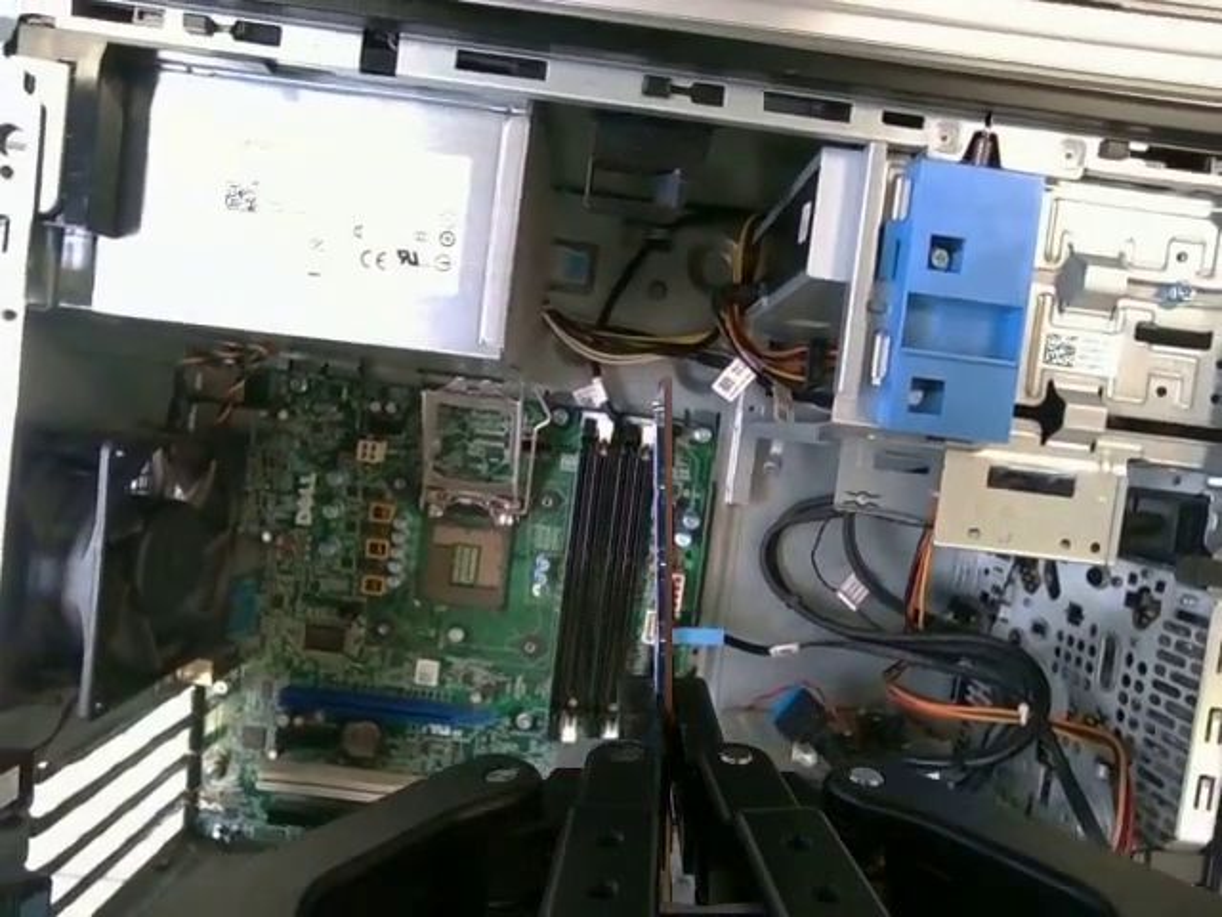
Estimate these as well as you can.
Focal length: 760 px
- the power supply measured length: 10.9 cm.
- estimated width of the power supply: 7.5 cm.
